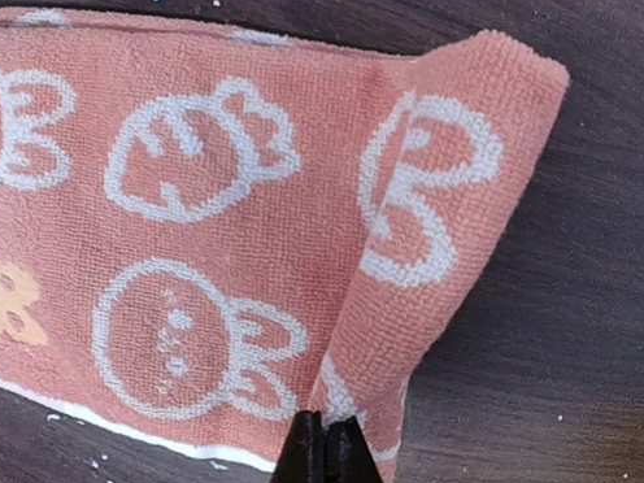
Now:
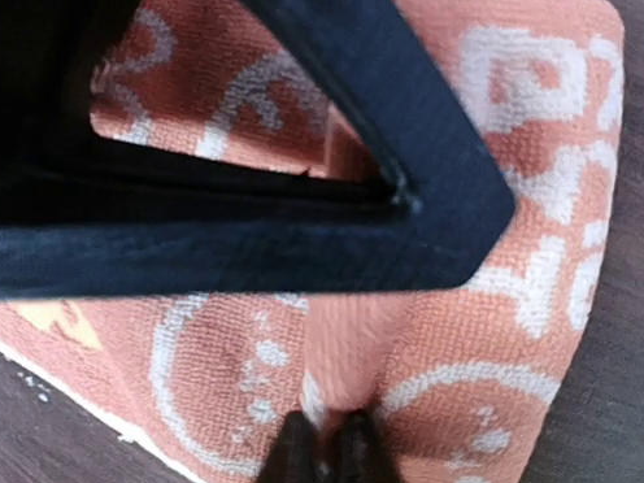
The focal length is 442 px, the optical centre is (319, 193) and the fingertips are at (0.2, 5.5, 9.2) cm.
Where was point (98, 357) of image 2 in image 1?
[44, 351]
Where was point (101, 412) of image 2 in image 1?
[51, 400]
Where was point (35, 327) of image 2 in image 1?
out of view
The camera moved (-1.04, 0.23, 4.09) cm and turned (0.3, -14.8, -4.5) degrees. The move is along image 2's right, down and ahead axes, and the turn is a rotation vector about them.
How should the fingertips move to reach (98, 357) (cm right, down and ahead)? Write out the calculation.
Match in image 1: (44, 351)
Lens distortion: too large to triangulate
Estimated depth: about 9.9 cm
Right of the camera: about -5.7 cm
Down from the camera: about 4.3 cm
Offset = (right, down, depth) - fingertips = (-5.7, 4.3, 9.9) - (0.2, 5.5, 9.2) = (-5.9, -1.2, 0.7) cm
Would closing now pinch that exact spot? no
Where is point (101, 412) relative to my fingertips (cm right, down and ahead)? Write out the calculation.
Match in image 1: (51, 400)
Lens distortion: too large to triangulate
Estimated depth: about 10.2 cm
Right of the camera: about -6.1 cm
Down from the camera: about 6.1 cm
Offset = (right, down, depth) - fingertips = (-6.1, 6.1, 10.2) - (0.2, 5.5, 9.2) = (-6.3, 0.6, 1.0) cm
Would closing now pinch that exact spot? no
